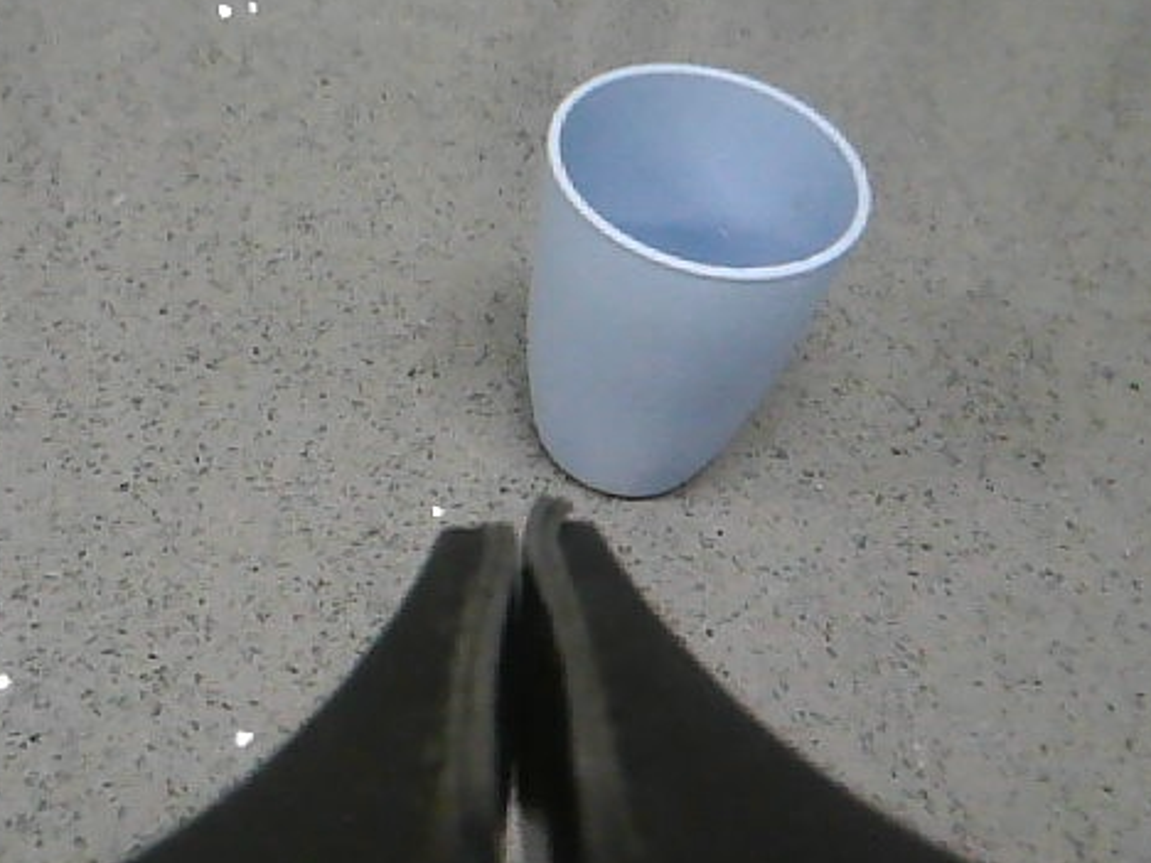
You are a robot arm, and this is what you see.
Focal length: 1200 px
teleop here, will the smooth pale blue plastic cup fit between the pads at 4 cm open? no
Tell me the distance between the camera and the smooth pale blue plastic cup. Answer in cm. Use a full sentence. Measured from the camera, the smooth pale blue plastic cup is 25.9 cm away.
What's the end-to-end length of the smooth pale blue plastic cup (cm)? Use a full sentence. A ruler laid along the smooth pale blue plastic cup would read about 11.6 cm.
